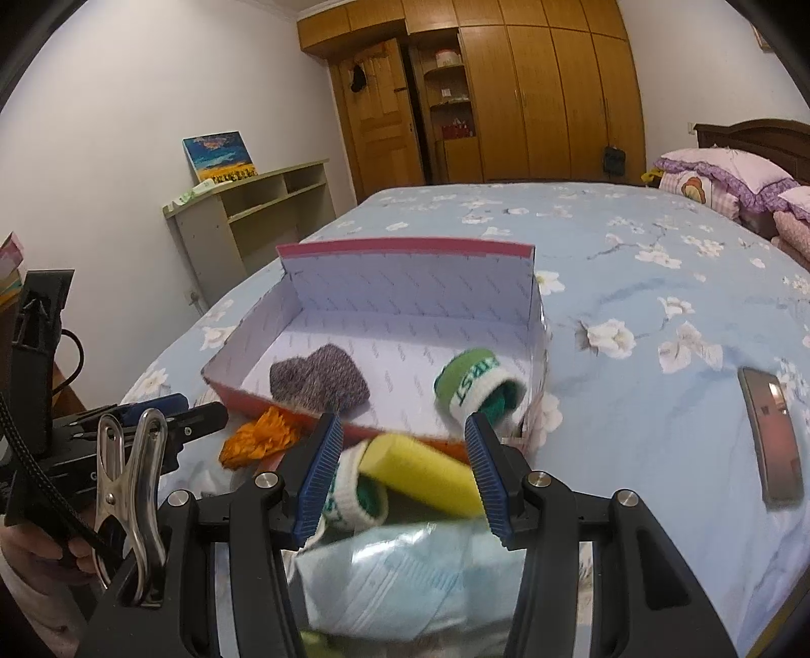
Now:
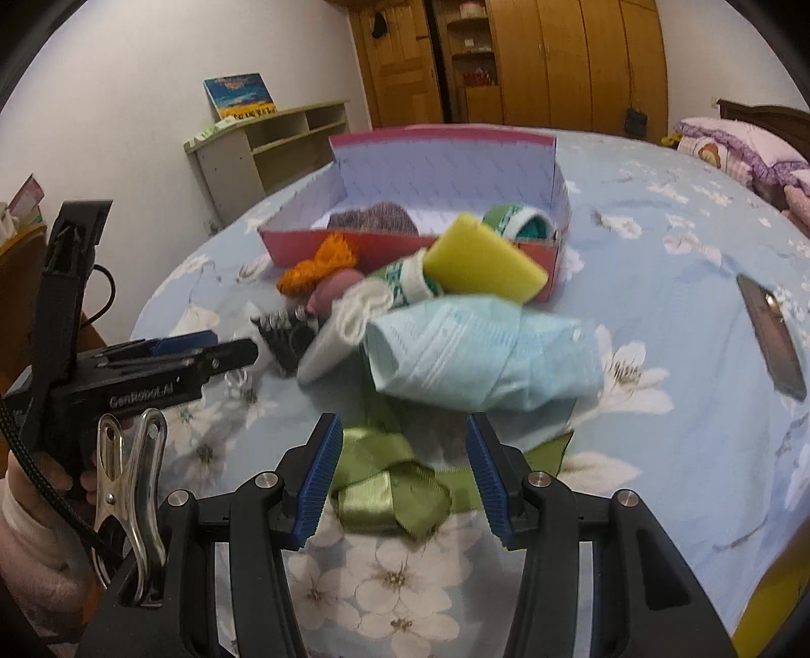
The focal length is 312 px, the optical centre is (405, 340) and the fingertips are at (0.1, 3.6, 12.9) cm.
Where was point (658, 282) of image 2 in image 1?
[653, 422]
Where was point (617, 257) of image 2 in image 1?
[605, 396]
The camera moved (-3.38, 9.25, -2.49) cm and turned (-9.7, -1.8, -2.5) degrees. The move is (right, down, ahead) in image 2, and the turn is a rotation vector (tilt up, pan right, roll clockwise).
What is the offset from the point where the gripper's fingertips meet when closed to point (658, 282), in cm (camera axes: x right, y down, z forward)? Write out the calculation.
Same point in image 1: (653, 422)
Lens distortion: too large to triangulate
Estimated depth ≈ 20.0 cm
Right of the camera ≈ 21.9 cm
Down from the camera ≈ -5.0 cm
Offset = (right, down, depth) - fingertips = (21.9, -5.0, 20.0) - (0.1, 3.6, 12.9) = (21.8, -8.6, 7.1) cm
Would the fingertips close on that exact spot? no
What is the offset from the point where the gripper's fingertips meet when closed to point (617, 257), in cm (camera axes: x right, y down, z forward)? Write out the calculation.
Same point in image 1: (605, 396)
Lens distortion: too large to triangulate
Estimated depth ≈ 23.1 cm
Right of the camera ≈ 19.5 cm
Down from the camera ≈ -7.6 cm
Offset = (right, down, depth) - fingertips = (19.5, -7.6, 23.1) - (0.1, 3.6, 12.9) = (19.4, -11.2, 10.2) cm
Would the fingertips close on that exact spot? no
